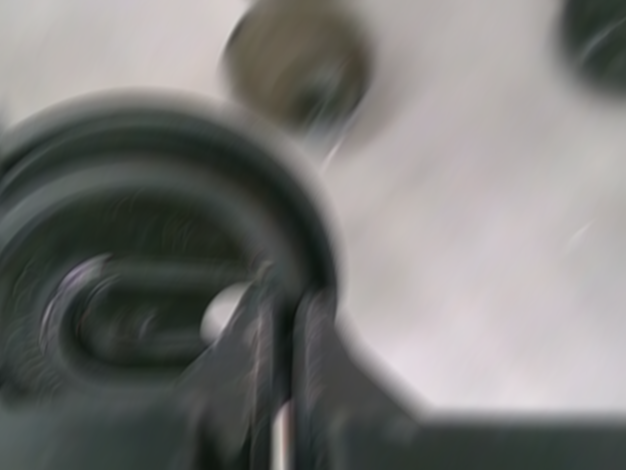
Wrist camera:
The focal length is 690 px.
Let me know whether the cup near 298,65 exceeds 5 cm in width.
yes
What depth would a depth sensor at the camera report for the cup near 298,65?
about 38.3 cm
